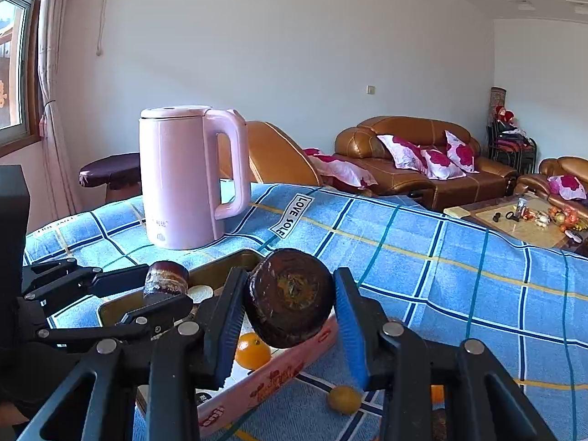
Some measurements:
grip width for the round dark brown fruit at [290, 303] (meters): 0.040
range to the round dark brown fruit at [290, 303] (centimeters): 10.2
